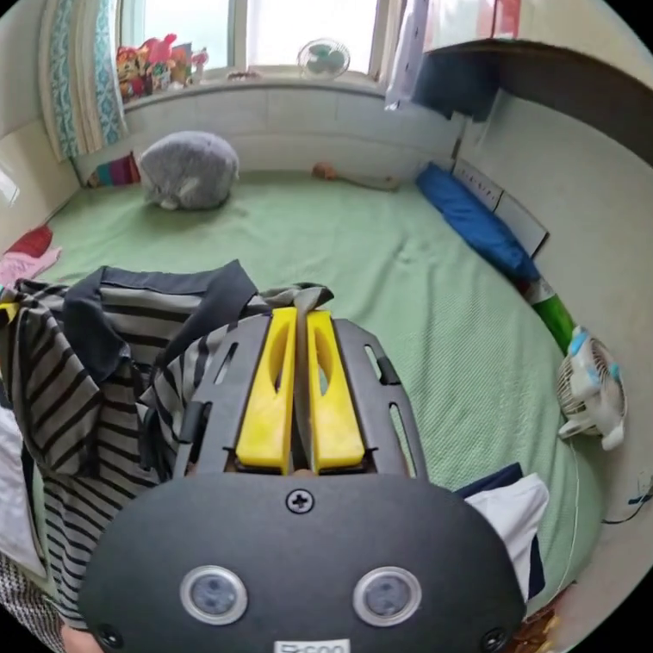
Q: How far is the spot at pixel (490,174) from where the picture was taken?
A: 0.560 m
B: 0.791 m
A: B
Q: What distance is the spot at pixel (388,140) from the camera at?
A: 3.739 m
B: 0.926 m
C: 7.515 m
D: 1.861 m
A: B
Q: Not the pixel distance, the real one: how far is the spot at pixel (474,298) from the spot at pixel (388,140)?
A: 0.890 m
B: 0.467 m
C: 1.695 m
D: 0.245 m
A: A
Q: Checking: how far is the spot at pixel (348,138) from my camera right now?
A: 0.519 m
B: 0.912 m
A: B
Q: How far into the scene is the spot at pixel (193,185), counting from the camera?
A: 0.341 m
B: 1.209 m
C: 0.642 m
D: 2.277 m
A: C
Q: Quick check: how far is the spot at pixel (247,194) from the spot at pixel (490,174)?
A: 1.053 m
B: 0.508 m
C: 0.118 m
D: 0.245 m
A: A
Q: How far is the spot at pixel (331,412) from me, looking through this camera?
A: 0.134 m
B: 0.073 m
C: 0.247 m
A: B
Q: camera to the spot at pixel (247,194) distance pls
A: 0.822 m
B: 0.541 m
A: A
